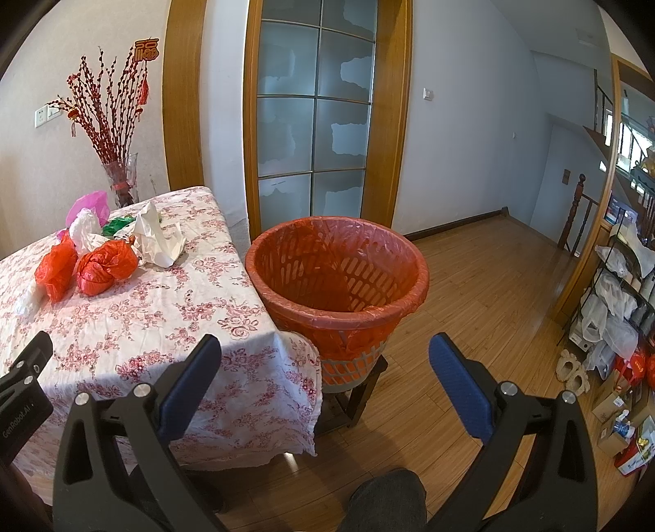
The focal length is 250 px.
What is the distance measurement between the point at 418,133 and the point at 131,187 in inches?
68.40

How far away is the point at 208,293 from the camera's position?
282 millimetres

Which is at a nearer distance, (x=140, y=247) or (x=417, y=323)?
(x=140, y=247)

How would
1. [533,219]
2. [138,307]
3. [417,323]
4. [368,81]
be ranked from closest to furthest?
[138,307], [417,323], [368,81], [533,219]

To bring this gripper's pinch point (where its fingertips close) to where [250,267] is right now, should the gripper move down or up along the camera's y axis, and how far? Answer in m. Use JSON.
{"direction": "up", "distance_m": 0.037}

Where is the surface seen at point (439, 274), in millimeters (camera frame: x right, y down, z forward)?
(817, 53, 1688)

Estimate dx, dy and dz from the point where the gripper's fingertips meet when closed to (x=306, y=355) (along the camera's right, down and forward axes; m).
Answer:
(-0.023, 0.065, 0.148)

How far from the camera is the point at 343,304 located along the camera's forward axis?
1.905 ft

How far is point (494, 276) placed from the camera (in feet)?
5.639

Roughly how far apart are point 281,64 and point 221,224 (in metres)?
1.282

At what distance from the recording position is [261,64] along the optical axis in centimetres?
104.7

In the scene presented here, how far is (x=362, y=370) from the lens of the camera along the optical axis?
41.4cm

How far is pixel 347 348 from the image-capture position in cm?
31.1

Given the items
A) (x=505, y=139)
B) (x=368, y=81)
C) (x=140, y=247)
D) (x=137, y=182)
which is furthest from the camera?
(x=505, y=139)

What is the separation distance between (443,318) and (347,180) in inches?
46.16

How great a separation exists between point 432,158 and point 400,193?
423 mm

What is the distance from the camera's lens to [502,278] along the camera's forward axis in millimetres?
1695

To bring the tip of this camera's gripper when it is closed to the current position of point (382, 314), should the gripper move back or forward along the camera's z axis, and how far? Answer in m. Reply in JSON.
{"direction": "forward", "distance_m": 0.156}

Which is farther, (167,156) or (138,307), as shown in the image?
(167,156)

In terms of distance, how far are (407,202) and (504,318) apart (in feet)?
3.667

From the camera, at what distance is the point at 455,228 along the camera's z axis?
7.971 feet

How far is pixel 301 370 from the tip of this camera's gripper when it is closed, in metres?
0.160

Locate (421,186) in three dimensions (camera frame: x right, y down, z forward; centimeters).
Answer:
(76.4, -64.4, 182.7)

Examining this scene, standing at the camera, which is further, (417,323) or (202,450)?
(417,323)

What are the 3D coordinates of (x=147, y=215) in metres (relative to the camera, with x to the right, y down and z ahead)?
(-0.273, -0.079, 0.309)

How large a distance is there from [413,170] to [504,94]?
6.103 ft

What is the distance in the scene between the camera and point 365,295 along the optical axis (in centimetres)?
55.0
